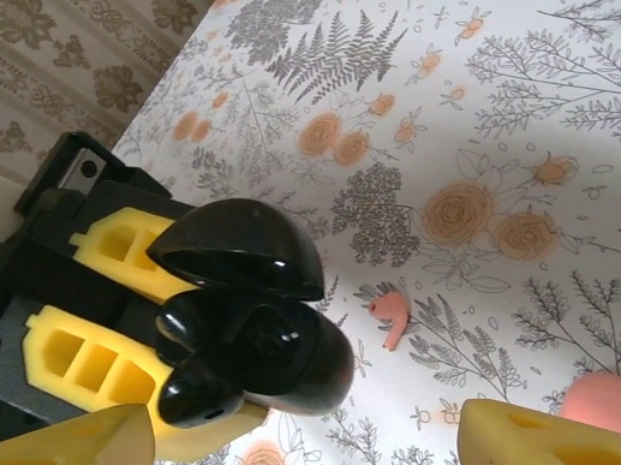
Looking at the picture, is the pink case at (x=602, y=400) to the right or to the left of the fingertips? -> Right.
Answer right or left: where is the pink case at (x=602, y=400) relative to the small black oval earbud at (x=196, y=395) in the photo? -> Right.
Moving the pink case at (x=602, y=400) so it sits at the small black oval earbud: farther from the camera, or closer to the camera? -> Closer.
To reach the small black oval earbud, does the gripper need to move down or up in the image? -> Up.
